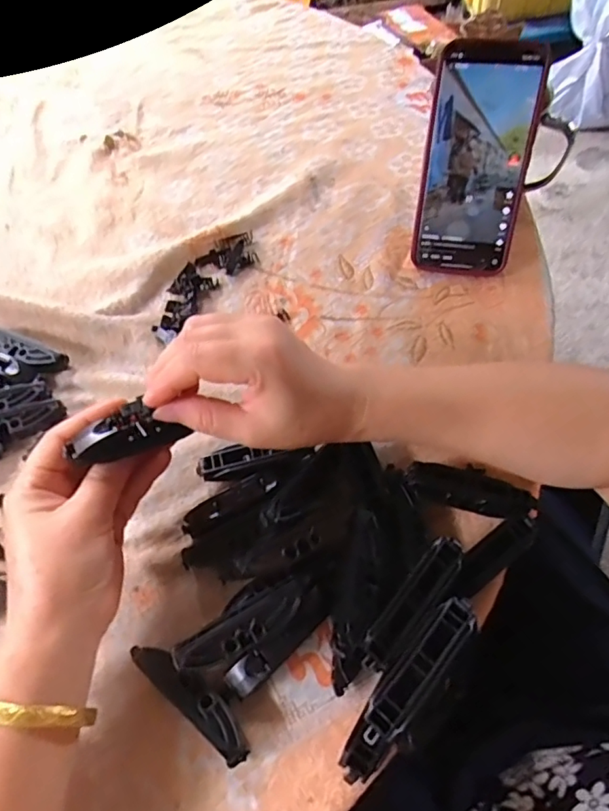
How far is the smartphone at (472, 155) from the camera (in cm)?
38.2
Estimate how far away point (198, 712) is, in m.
0.27
